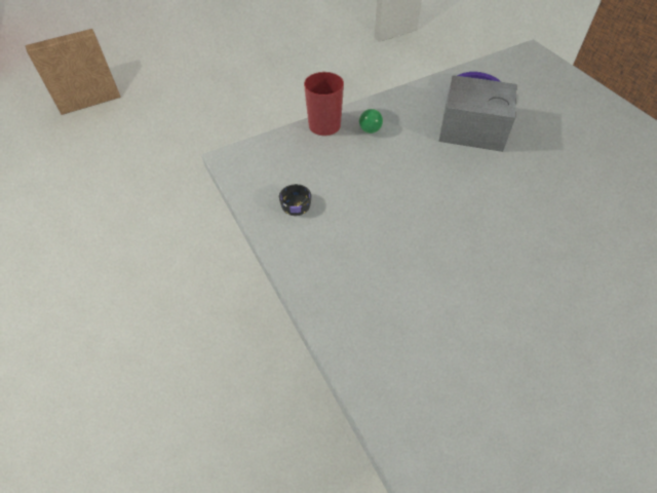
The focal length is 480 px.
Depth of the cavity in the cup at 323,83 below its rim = 9 centimeters
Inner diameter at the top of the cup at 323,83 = 6 centimeters
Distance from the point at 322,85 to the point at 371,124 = 11 centimeters
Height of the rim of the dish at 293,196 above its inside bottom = 2 centimeters
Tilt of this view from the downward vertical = 37°
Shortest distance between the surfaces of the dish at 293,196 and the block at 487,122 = 26 centimeters
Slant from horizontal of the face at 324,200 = 0°
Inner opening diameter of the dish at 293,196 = 5 centimeters
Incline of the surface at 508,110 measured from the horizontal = 6°
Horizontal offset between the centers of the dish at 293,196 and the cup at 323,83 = 20 centimeters
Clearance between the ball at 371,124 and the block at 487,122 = 10 centimeters
